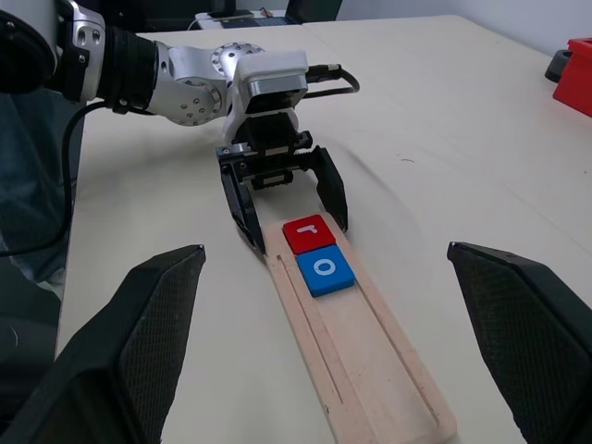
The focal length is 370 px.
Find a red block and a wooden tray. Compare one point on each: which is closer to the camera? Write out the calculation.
Red block: at (307, 235), depth ~ 27.0 cm
Wooden tray: at (379, 395), depth ~ 19.9 cm
Comparison: 19.9 < 27.0
Closer to the camera: wooden tray
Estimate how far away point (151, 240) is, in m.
0.276
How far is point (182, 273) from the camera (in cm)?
8.5
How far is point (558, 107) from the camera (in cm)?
50.5
